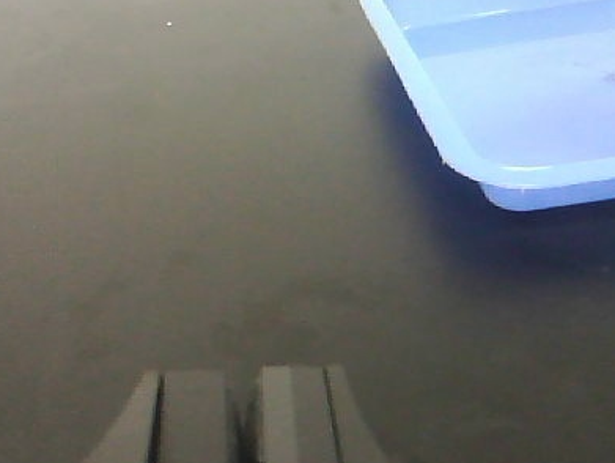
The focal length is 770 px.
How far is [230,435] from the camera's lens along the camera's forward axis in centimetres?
9.7

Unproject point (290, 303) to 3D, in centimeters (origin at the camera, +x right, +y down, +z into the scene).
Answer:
(-0.7, 3.0, 32.0)

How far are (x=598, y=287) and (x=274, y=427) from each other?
0.811 ft

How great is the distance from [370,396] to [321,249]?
8.6cm

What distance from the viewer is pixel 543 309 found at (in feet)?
1.006

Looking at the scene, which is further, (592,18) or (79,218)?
(592,18)

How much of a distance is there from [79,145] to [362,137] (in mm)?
164

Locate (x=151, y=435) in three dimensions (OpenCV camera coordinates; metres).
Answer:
(-0.019, 0.025, 0.095)

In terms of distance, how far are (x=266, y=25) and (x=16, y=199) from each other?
240 mm

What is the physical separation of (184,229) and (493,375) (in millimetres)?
159

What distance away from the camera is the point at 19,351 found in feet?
1.016

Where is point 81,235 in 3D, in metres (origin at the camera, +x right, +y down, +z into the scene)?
(-0.110, 0.002, 0.372)

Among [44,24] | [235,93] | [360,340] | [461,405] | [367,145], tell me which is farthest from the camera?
[44,24]

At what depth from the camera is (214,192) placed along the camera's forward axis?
39.2cm

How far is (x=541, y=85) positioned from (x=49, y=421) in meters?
0.317

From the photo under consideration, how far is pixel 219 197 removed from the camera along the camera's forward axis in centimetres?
38.7

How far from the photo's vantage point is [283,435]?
0.094 meters

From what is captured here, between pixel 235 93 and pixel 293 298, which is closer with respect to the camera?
pixel 293 298

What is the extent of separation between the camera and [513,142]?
0.405 m

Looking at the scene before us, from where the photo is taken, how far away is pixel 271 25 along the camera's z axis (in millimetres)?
559

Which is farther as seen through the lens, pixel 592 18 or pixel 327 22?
pixel 327 22

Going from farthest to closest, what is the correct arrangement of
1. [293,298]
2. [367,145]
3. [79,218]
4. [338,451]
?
[367,145]
[79,218]
[293,298]
[338,451]

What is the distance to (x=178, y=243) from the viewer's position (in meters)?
0.359
